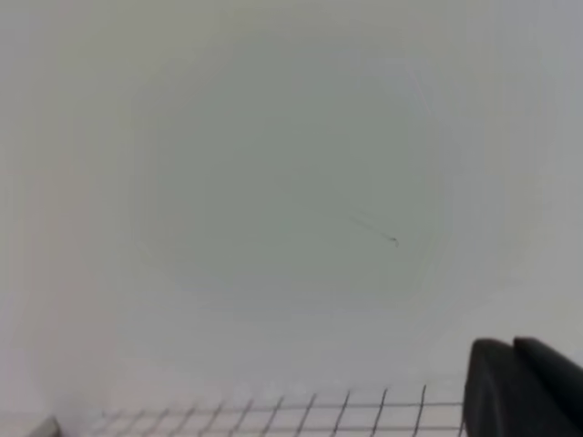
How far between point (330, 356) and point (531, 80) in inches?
13.67

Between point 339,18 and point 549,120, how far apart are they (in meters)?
0.201

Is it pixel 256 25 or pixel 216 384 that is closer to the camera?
pixel 256 25

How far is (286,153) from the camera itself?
0.555 metres

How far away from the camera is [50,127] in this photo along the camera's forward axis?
0.624 metres

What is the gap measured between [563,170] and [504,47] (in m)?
0.118

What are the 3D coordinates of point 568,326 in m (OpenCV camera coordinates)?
(0.275, 0.088, 0.535)

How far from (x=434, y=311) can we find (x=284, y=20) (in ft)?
1.054

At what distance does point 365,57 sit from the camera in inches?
19.65

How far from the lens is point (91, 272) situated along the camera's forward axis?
68.5 centimetres

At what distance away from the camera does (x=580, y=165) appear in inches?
18.92

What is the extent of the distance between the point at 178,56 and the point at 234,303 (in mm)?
275

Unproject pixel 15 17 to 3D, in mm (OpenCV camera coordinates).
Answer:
(-280, -229, 588)

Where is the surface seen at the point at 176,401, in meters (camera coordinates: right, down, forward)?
(-0.136, 0.216, 0.721)

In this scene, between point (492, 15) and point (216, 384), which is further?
point (216, 384)

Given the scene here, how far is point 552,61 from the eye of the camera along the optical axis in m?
0.458

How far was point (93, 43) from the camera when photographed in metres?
0.573

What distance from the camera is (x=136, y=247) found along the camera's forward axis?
2.138 feet

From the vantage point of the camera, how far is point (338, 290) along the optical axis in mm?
594

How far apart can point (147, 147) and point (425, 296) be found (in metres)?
0.333

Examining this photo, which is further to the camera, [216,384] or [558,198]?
[216,384]
